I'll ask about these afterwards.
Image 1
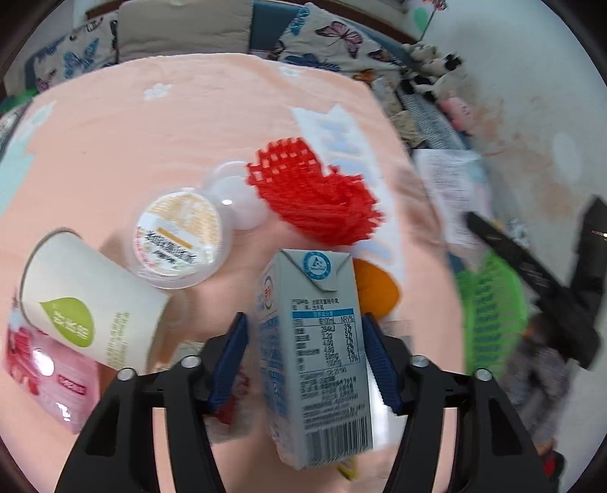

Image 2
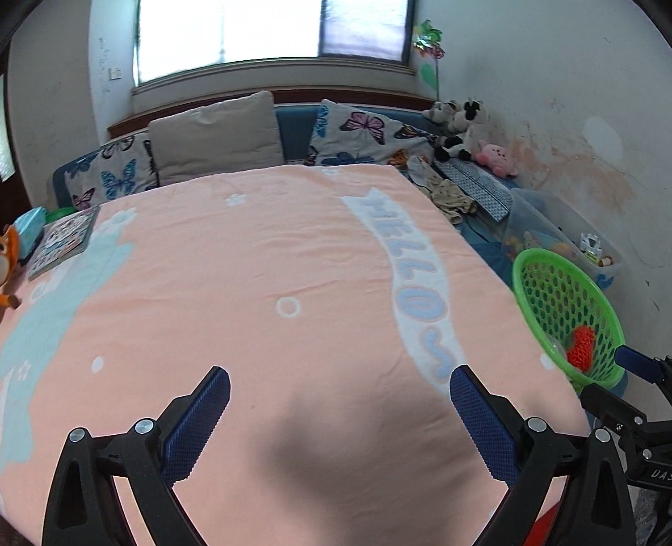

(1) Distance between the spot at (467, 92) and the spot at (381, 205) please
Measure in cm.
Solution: About 134.2 cm
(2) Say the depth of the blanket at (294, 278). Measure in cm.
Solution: About 31.4 cm
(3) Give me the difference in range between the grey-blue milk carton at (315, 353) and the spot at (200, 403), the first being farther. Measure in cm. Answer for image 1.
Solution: About 3.3 cm
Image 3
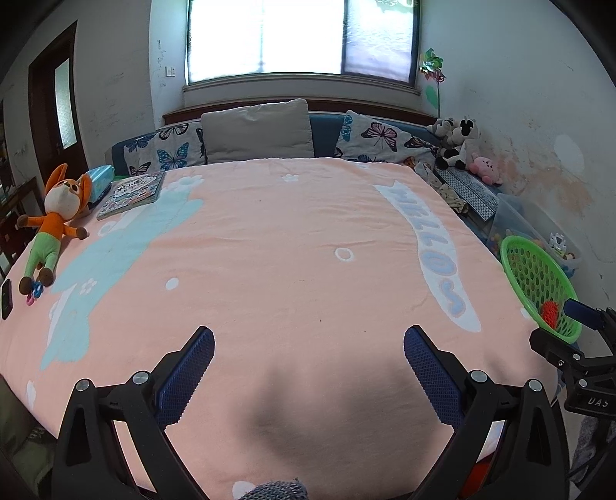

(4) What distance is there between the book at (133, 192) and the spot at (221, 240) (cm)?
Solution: About 36.7 cm
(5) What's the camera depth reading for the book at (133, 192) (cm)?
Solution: About 46.3 cm
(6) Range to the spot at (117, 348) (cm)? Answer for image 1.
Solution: About 7.4 cm
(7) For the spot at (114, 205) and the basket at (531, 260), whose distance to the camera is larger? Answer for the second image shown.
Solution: The spot at (114, 205)
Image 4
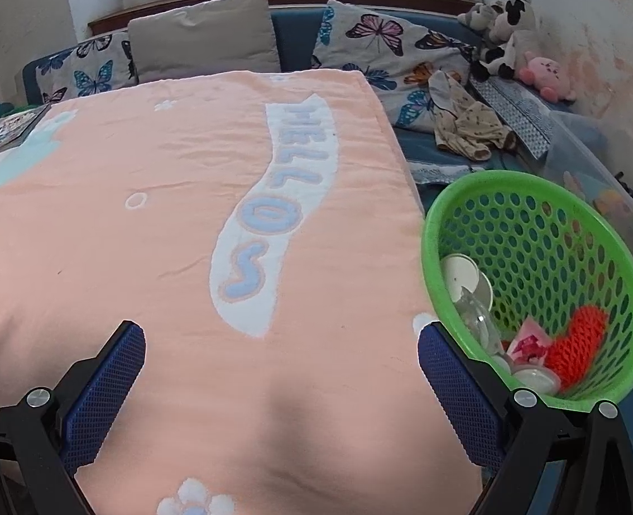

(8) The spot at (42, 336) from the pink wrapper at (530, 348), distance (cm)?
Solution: About 46.0 cm
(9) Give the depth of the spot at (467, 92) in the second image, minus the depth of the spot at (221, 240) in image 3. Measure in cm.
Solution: 84.9 cm
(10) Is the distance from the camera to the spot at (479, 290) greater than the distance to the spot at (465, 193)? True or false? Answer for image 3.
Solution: False
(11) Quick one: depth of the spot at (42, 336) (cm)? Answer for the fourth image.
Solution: About 20.4 cm
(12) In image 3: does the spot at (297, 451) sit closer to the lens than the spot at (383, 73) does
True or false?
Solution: True
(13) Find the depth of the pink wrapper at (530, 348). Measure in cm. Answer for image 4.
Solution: About 31.1 cm
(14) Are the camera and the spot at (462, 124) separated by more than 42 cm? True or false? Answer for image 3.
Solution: True
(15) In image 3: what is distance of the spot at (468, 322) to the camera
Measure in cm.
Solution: About 23.5 cm
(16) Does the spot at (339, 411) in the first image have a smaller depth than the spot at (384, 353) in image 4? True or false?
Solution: True
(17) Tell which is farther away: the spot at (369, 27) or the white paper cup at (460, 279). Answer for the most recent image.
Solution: The spot at (369, 27)
